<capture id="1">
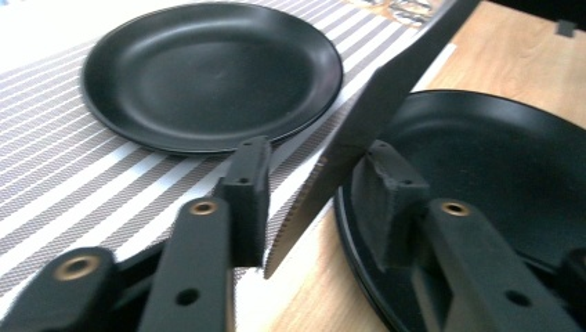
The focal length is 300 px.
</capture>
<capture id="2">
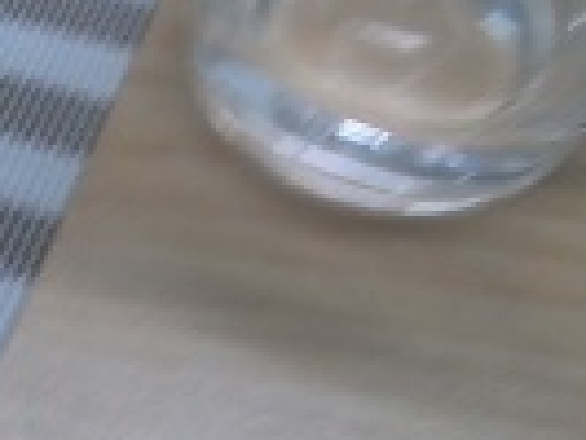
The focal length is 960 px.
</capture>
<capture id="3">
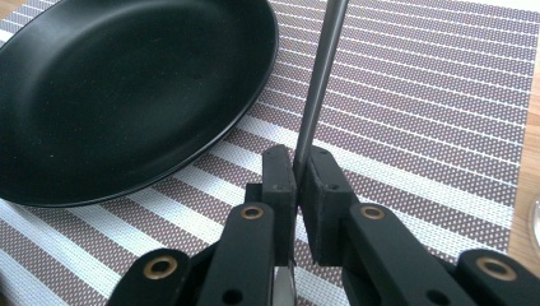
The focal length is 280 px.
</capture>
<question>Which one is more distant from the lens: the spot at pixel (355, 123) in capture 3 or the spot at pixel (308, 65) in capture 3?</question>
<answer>The spot at pixel (308, 65) in capture 3 is more distant.</answer>
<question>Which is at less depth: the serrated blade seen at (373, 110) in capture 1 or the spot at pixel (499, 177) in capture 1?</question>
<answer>Should be the serrated blade seen at (373, 110) in capture 1.</answer>
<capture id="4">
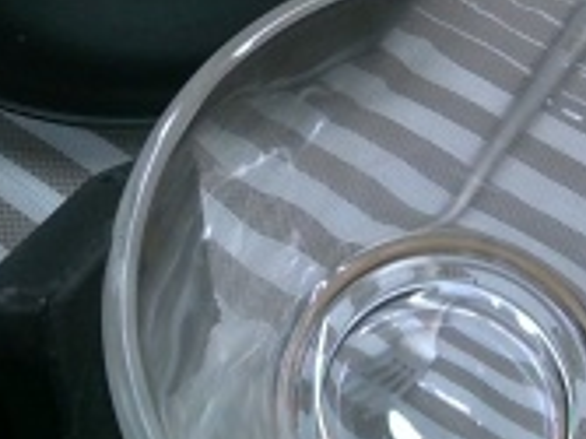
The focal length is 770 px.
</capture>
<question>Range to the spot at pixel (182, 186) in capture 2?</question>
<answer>Approximately 14.4 cm.</answer>
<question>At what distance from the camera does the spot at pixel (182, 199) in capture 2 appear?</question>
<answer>14.2 cm from the camera.</answer>
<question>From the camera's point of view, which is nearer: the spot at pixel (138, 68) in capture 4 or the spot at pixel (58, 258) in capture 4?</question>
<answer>It's the spot at pixel (58, 258) in capture 4.</answer>
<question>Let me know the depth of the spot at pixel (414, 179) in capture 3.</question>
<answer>14.4 cm or so.</answer>
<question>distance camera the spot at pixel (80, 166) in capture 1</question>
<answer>Close to 20.7 cm.</answer>
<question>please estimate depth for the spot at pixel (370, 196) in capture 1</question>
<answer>Roughly 8.8 cm from the viewpoint.</answer>
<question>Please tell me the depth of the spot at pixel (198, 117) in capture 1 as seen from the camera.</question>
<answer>It's 23.4 cm away.</answer>
